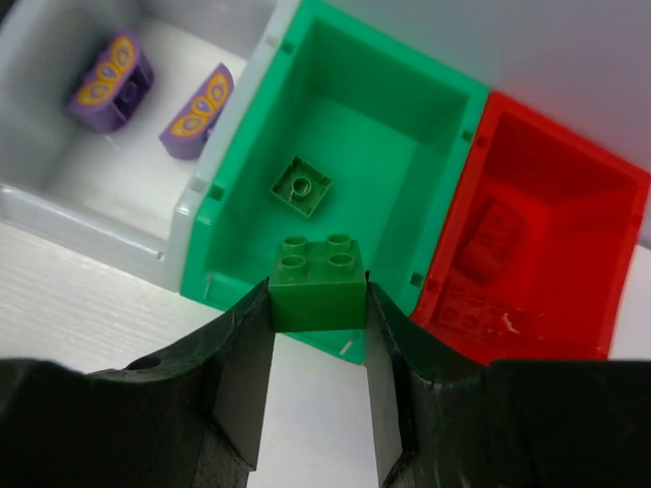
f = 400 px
What distance separates the green brick at (317, 275) from the camera? I need it in cm.
The green brick at (317, 275) has a depth from the camera of 13.4 cm.
Determine the distance from the green brick at (317, 275) to the green bin at (397, 92). I need it in cm.
From the green brick at (317, 275) to the green bin at (397, 92) it is 16.9 cm.
how far between the surface at (108, 323) and the surface at (617, 328)
I need it in cm.
distance from the surface at (108, 323) to the surface at (617, 328) is roughly 38.2 cm
what is distance of the surface at (255, 62) to the camera
I need it in cm.
The z-distance from the camera to the surface at (255, 62) is 21.2 cm.
I'm trying to tell which is farther from the camera, the surface at (108, 323) or the surface at (430, 226).
In terms of distance to the camera, between the surface at (108, 323) and the surface at (430, 226) the larger belongs to the surface at (108, 323).
How far away does the green bin at (397, 92) sit from the point where this was shot? I need it in cm.
The depth of the green bin at (397, 92) is 25.7 cm.
